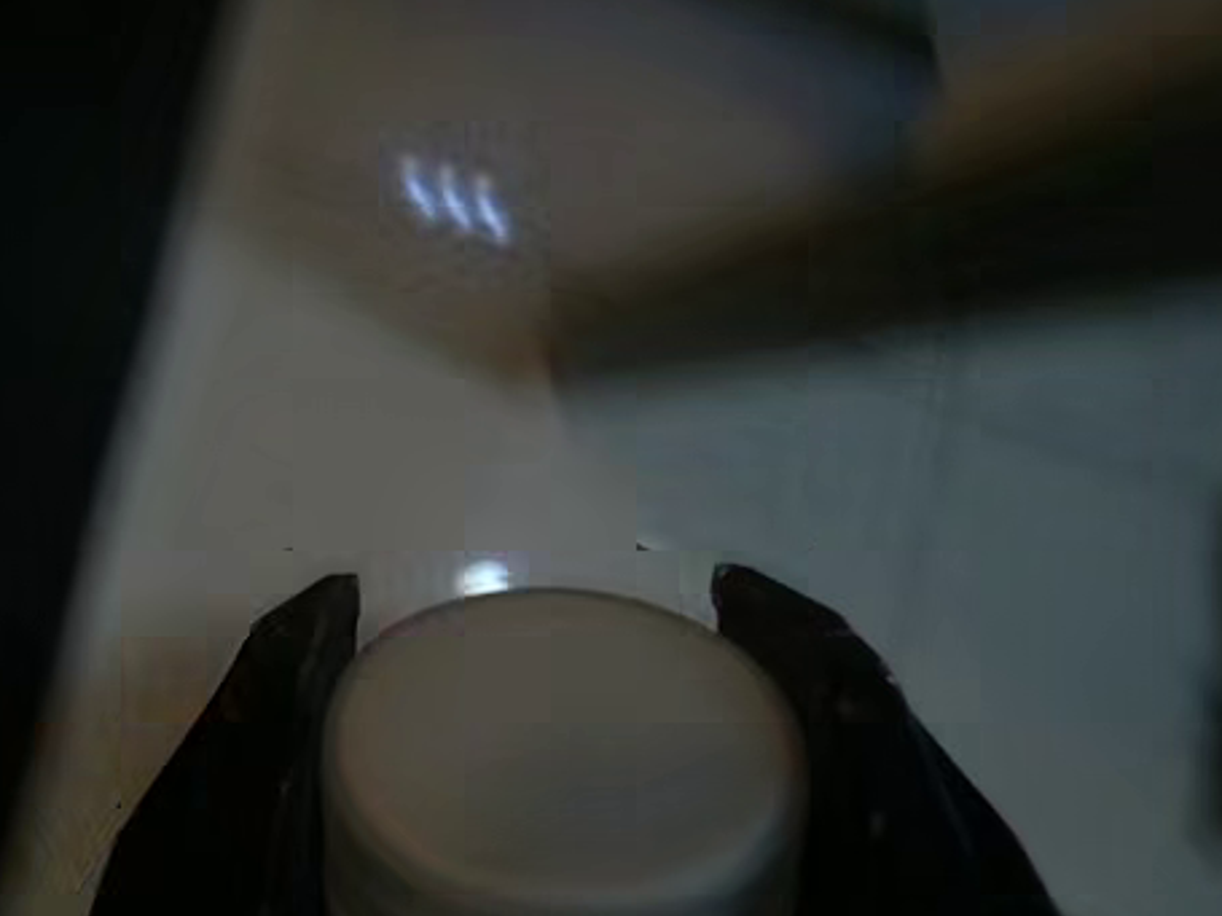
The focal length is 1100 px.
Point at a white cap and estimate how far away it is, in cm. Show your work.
Pixel: (562, 774)
Endpoints: (329, 846), (796, 846)
Size in the image = 796 − 329 = 467 px
Real size ≈ 3.1 cm
Depth = focal length × real size ÷ size in the image = 1100 × 3.1 ÷ 467 = 7.3 cm
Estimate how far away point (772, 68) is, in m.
0.80
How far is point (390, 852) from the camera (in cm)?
6.9
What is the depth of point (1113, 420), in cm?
85.3
